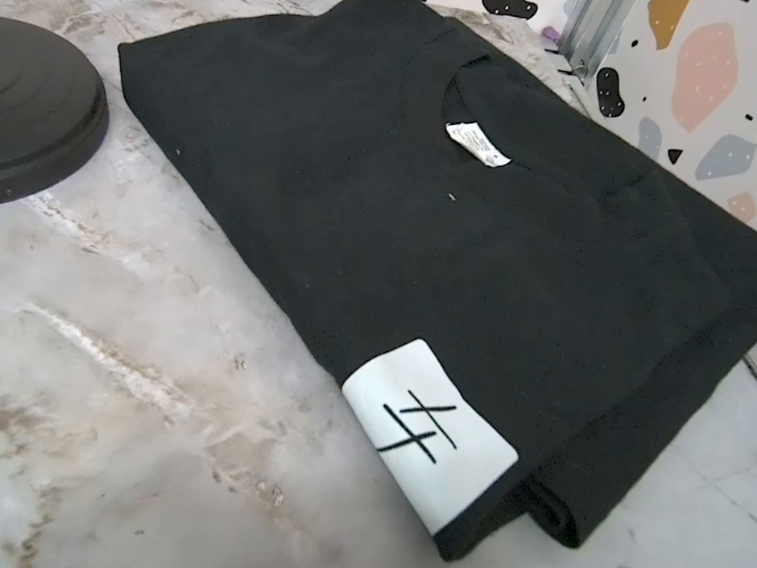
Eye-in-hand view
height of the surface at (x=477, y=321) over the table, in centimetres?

Approx. 2.0 centimeters

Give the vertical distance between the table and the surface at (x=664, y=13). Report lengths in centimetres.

Approx. 3.7 centimeters

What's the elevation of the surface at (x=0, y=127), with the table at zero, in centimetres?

Approx. 1.8 centimeters

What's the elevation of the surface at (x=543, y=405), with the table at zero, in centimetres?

Approx. 1.8 centimeters

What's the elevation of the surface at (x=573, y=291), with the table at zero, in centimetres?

Approx. 2.0 centimeters

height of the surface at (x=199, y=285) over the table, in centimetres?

Approx. 0.0 centimeters

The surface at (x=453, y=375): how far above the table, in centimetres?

Approx. 1.9 centimeters

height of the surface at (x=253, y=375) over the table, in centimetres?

Approx. 0.0 centimeters

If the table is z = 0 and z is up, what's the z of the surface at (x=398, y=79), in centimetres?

Approx. 1.9 centimeters

